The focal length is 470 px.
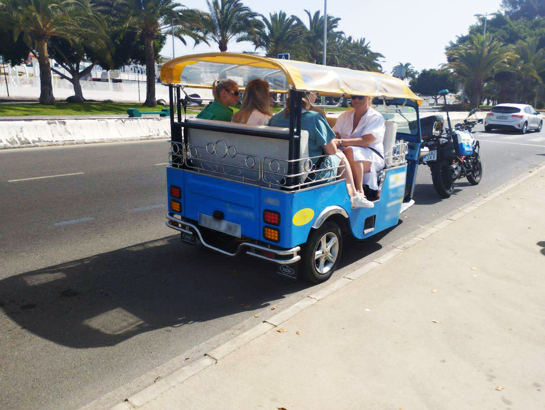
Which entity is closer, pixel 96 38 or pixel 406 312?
pixel 406 312

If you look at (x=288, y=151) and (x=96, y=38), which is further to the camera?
(x=96, y=38)

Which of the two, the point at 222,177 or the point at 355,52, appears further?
the point at 355,52

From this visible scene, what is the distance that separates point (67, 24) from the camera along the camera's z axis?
1073 inches

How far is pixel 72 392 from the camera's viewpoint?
9.91ft

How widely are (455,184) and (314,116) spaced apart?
7076 millimetres

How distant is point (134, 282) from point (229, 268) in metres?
1.03

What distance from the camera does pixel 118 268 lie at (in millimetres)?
5008

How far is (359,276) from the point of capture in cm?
489

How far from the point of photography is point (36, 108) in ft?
85.5

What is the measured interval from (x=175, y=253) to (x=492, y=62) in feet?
143

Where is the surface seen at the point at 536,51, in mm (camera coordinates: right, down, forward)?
(30249, -17632, 53938)

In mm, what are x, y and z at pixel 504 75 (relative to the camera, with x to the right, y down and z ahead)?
(26319, -14684, 53344)

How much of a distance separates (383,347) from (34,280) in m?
3.37

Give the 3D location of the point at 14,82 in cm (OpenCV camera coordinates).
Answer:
(-2168, -1030, 3947)

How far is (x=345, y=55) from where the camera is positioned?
5328cm

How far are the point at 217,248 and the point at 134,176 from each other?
214 inches

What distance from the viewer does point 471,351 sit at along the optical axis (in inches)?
140

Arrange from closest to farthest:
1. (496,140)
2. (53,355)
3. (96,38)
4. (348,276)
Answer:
(53,355), (348,276), (496,140), (96,38)

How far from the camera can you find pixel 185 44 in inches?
1292

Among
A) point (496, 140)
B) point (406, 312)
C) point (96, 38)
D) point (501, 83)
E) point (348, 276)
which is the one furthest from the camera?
point (501, 83)

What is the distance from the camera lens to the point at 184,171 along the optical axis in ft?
16.1

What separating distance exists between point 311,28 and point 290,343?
145ft
